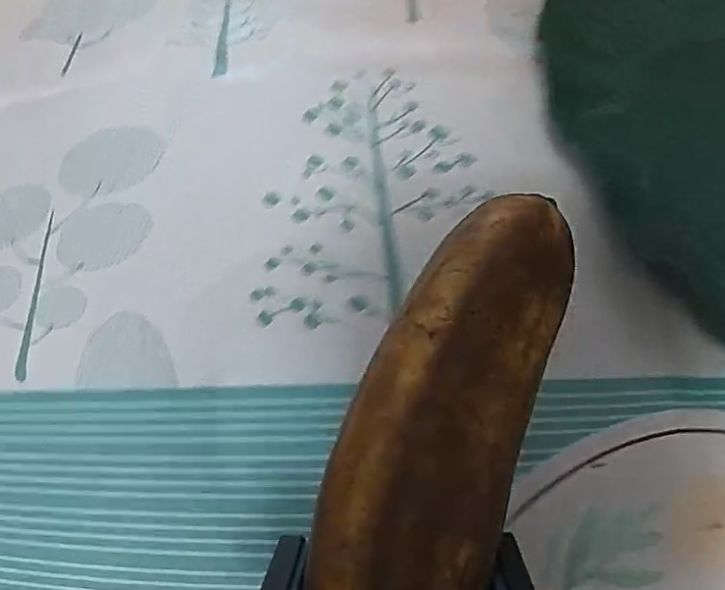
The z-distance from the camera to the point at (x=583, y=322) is 0.182 m.
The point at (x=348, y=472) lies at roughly 0.097 m from the camera.
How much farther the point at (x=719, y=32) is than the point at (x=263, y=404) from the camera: 0.065 m.
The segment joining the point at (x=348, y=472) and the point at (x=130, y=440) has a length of 0.099 m.
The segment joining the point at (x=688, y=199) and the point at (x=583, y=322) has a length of 0.065 m.
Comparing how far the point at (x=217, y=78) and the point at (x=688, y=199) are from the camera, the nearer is the point at (x=688, y=199).
